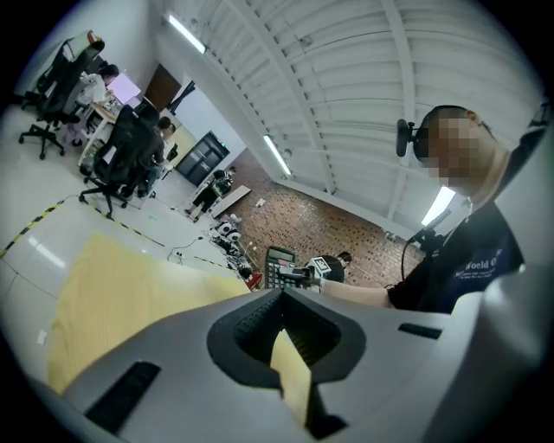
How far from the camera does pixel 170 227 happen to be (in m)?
1.723

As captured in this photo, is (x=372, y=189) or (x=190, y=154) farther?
(x=190, y=154)

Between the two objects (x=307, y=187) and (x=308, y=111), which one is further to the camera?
(x=307, y=187)

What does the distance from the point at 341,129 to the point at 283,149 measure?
1.863 m

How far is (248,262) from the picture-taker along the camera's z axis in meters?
3.210

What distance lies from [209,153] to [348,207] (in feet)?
26.130

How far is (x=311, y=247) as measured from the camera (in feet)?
8.998

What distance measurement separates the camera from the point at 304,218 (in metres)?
3.223

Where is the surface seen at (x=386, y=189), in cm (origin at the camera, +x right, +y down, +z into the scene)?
(193.8, -61.7, 195.2)

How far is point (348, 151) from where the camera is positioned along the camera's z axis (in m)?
1.962

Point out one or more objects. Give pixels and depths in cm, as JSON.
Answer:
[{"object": "calculator", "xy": [278, 265], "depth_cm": 41.7}]

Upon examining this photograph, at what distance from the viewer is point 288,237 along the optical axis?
3.154m

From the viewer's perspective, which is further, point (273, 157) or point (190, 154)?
point (190, 154)

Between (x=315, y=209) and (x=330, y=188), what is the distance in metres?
0.647

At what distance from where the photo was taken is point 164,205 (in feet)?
6.705

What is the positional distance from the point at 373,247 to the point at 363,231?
0.392 m

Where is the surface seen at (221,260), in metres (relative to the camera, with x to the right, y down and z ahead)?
(-1.090, 0.694, 2.276)

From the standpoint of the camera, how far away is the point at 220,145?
22.511ft
